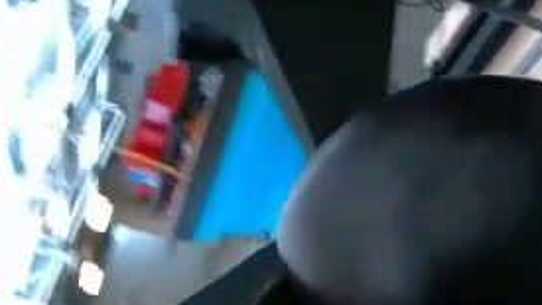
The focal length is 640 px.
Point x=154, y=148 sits 311.4 cm from the camera.
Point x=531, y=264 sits 6.9 cm from the camera.
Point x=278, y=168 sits 40.7 cm from the camera.
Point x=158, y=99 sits 309.6 cm from the camera.
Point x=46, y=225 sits 498.9 cm from the camera.
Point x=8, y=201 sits 480.0 cm from the camera.
